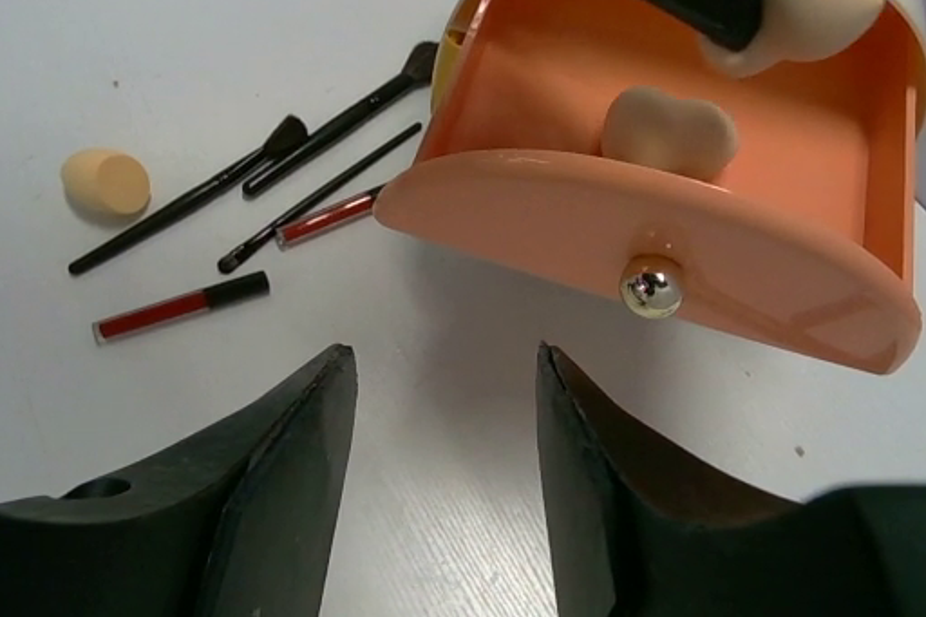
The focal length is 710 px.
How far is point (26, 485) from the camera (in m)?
0.379
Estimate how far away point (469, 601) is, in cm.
37.5
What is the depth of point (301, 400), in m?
0.109
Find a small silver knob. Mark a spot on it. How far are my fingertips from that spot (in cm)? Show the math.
Where the fingertips would meet: pixel (444, 363), depth: about 14.9 cm
Small silver knob: pixel (651, 292), depth: about 24.7 cm
Forward = object depth - fingertip depth = 24.7 - 14.9 = 9.8 cm
Right of the fingertips: about 6.8 cm
Down from the fingertips: about -1.4 cm
Straight-line distance = sqrt(forward^2 + right^2 + down^2) = sqrt(9.8^2 + 6.8^2 + (-1.4)^2) = 12.0 cm
